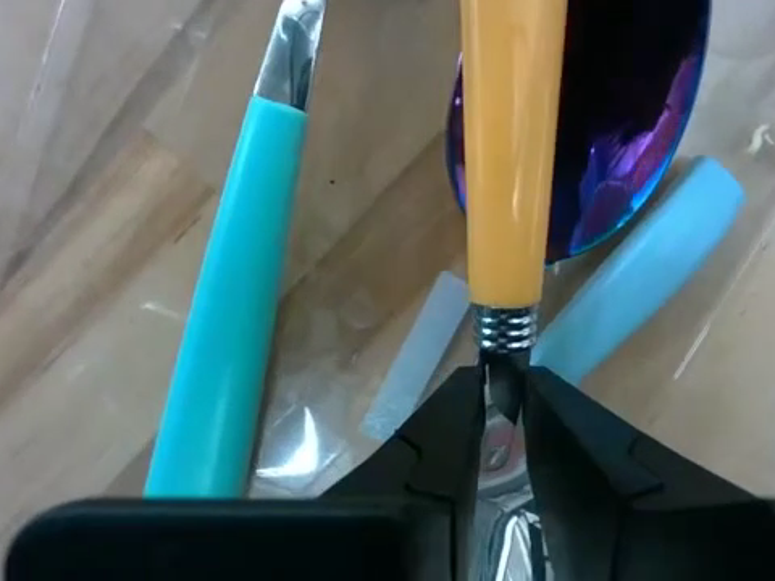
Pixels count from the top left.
Question: Looking from the camera, where would a wedge on the light blue handle at (210, 418) stop it from drifting sideways into the orange handle at (511, 26), left or right?
A) left
B) right
Answer: B

Question: If the orange handle at (511, 26) were pulled directly toward the light blue handle at (210, 418), would it move to the left or right in the image?
A) right
B) left
Answer: B

